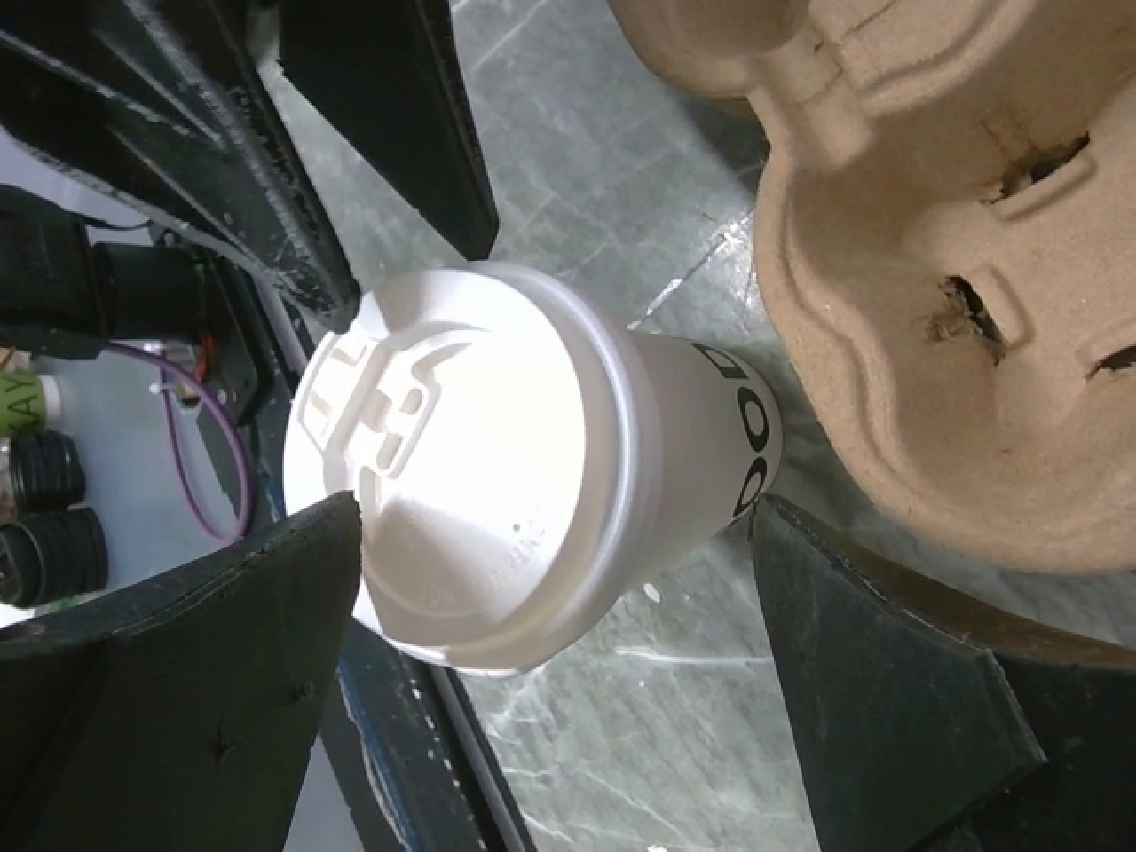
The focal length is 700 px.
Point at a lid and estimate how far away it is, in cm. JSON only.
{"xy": [439, 409], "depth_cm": 15.0}
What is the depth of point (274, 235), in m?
0.13
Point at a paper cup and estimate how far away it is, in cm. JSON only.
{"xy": [538, 453], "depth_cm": 13.3}
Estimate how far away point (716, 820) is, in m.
0.26
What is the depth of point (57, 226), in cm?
39.6
